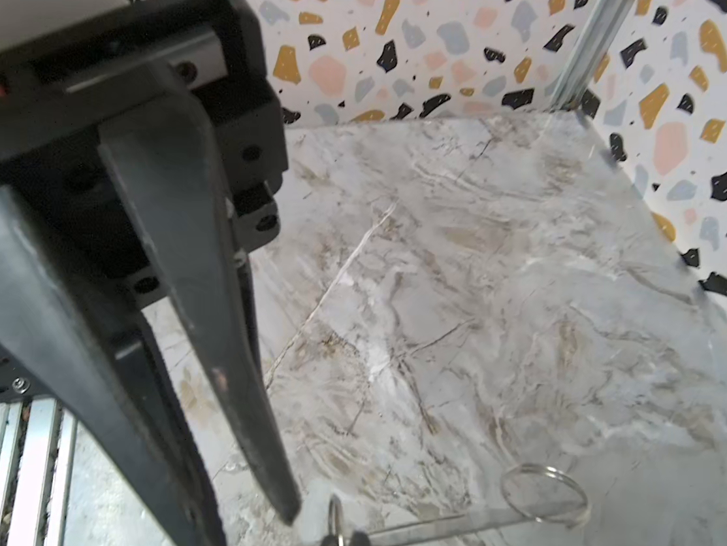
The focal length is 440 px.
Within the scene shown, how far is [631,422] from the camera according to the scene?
17.96 inches

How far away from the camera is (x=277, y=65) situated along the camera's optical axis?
65.6cm

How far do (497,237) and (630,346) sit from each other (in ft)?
0.633

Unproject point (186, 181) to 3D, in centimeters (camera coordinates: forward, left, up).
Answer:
(8.4, 3.4, 1.6)

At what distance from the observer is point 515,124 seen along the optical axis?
2.364 feet

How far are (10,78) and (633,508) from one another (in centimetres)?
51.5

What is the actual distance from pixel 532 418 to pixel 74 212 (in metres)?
0.447

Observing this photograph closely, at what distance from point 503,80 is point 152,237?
78.2cm

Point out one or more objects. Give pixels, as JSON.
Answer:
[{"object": "small wire ring", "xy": [336, 520]}]

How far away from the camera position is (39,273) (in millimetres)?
76

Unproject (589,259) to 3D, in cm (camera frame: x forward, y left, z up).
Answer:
(57.8, -28.8, 1.3)

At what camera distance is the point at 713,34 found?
1.872 feet

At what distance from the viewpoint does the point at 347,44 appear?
657 millimetres

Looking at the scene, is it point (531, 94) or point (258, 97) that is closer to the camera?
point (258, 97)

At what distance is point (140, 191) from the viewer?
82mm

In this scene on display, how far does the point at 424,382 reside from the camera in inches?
17.81

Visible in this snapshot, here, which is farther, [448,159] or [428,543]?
[448,159]

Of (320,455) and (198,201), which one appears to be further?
(320,455)
